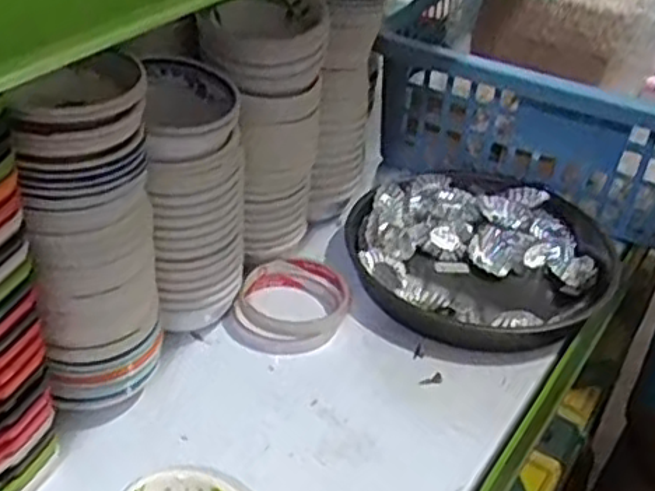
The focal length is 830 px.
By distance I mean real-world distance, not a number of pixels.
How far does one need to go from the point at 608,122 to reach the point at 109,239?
1.446 feet

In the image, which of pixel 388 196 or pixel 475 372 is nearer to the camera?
pixel 475 372

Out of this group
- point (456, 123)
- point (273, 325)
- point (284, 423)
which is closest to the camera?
point (284, 423)

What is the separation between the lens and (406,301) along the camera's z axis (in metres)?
0.637

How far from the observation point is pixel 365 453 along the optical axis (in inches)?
21.13

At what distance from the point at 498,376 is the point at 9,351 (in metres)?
0.342

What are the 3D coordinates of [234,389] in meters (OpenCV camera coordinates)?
(-0.064, 0.099, 0.568)

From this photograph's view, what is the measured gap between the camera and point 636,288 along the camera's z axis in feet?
2.995

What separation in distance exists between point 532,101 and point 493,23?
0.125 m

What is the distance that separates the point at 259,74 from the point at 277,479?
0.268 m

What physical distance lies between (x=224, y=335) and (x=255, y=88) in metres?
0.180

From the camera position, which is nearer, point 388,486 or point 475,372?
point 388,486

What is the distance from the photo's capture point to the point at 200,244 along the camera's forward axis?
55.7 cm

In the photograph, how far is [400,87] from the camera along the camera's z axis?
773 mm

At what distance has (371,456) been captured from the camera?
1.757 ft

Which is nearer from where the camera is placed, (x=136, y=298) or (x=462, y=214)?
(x=136, y=298)

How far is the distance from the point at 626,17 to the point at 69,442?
0.578 metres

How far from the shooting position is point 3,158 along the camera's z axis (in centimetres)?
37.7

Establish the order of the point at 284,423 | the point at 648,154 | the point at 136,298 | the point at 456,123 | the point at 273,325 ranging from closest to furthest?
the point at 136,298
the point at 284,423
the point at 273,325
the point at 648,154
the point at 456,123

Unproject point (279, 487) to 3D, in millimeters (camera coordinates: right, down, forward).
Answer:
(-30, 150, 513)

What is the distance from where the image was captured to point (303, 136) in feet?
2.024

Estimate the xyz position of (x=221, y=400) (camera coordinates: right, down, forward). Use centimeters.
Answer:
(-7.1, 10.4, 55.6)

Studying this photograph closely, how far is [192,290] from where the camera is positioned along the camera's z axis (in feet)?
1.864
